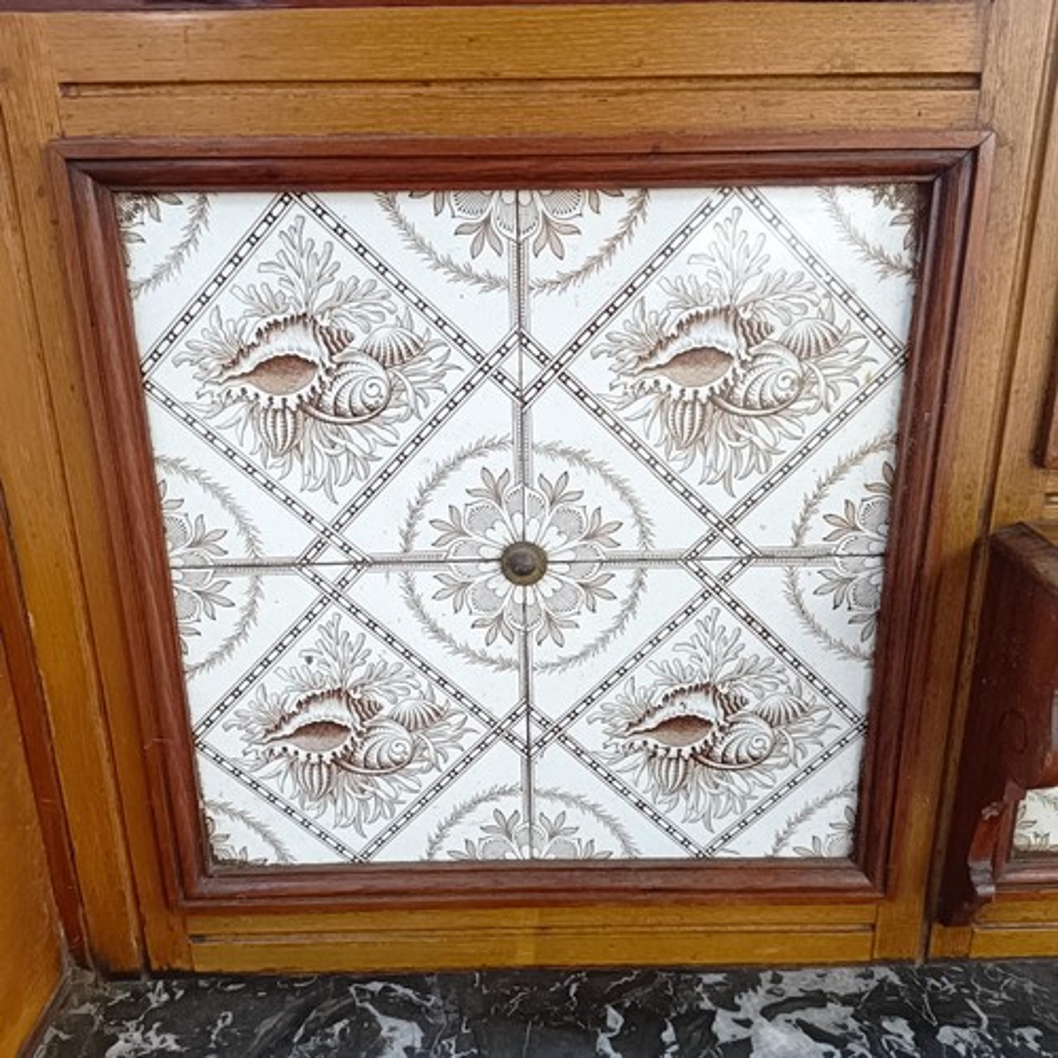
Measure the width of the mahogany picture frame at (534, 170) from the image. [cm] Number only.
33
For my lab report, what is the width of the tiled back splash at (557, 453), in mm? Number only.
299
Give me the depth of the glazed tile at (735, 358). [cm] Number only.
64
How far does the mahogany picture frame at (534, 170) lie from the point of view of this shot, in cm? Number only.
61
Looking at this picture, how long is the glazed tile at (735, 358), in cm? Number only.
15
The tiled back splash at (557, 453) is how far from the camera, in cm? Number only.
66
